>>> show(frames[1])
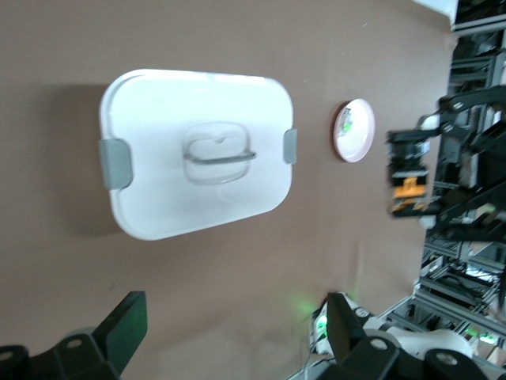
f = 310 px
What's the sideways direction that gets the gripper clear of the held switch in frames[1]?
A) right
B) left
B
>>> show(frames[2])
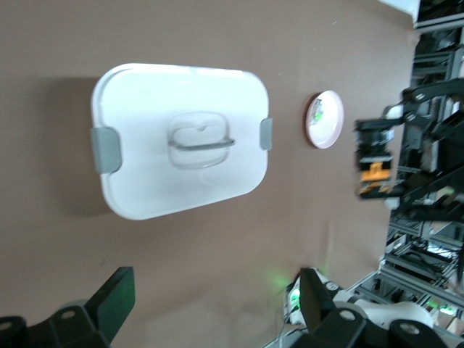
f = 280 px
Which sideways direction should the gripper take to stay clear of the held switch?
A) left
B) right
A
